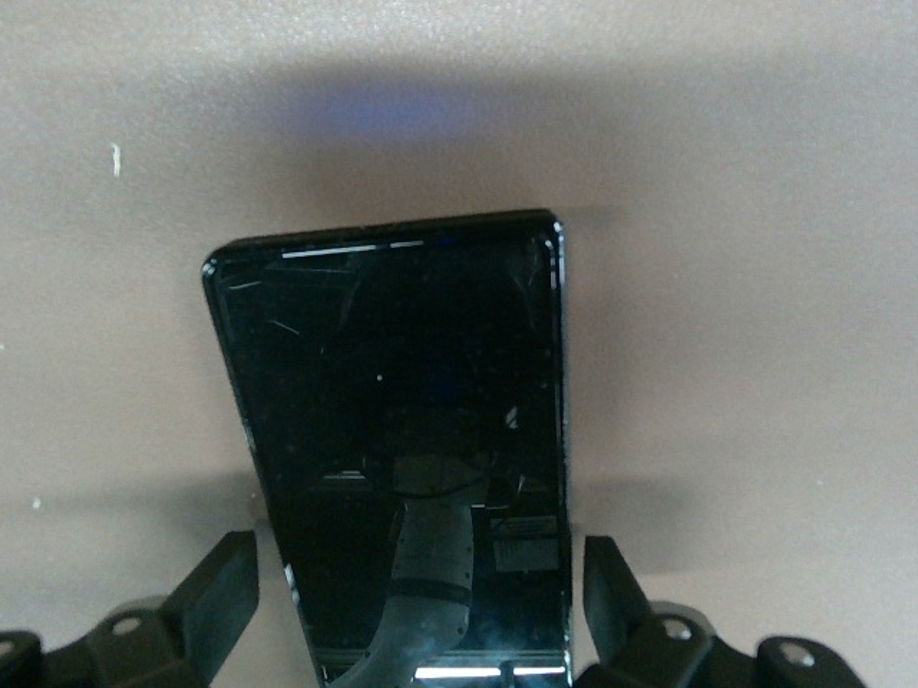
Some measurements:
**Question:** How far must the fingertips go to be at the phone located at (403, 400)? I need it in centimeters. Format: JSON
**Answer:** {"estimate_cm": 6.7}

